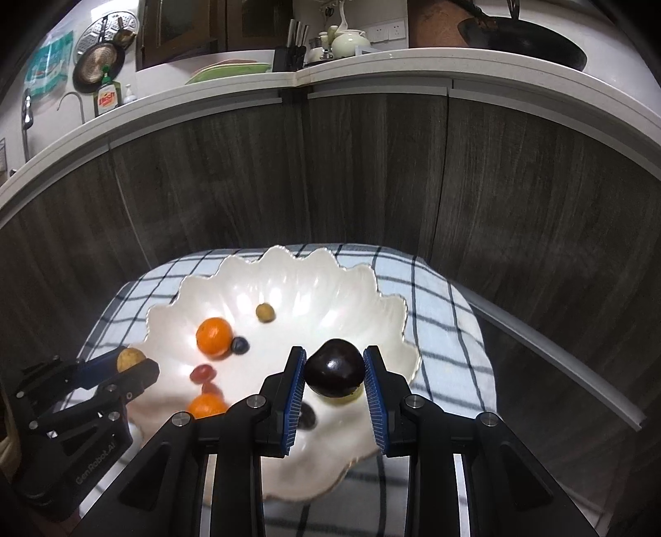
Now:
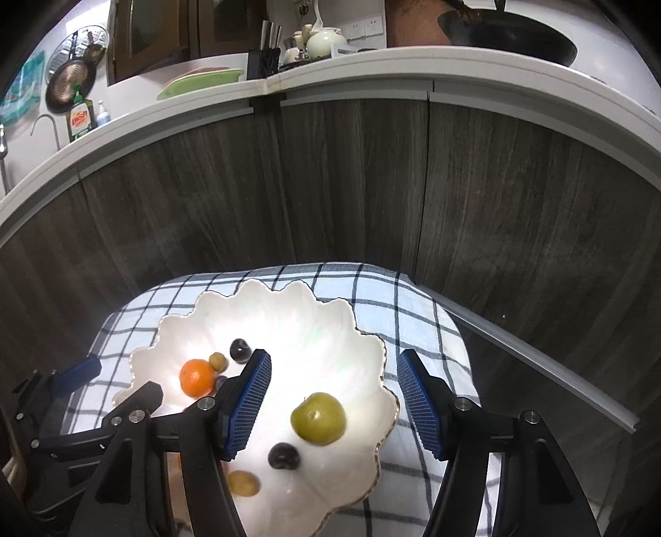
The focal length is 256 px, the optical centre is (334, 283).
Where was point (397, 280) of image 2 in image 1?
[414, 261]
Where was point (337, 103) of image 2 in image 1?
[363, 96]
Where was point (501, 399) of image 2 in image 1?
[509, 390]
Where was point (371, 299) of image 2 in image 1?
[389, 276]
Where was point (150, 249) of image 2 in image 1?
[172, 224]
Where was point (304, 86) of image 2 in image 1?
[332, 80]
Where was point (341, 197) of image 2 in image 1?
[362, 185]
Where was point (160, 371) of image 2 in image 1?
[177, 330]
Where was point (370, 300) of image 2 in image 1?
[388, 276]
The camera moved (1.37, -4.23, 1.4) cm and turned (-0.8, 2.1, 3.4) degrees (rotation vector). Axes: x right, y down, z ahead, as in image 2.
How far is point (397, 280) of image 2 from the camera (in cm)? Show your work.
Same point in image 1: (414, 261)
Lens distortion: small
Corrected for the turn = (414, 261) rotated by (0.8, -2.1, -3.4) degrees = (402, 253)
Disparity in y = 253 - 280 = -27 px
Pixels from centre = 253 - 283 = -30 px
Depth = (focal length · move down - pixels from centre · move ahead) / disparity = (256 · (-4.23) - (-30) · 1.4) / (-27) = (-1082.88 - (-42)) / (-27) = -1040.88 / (-27) = 38.6 cm
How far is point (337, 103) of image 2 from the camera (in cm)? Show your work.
Same point in image 1: (363, 96)
Lens distortion: too large to triangulate
Estimated depth ≈ 35.1 cm
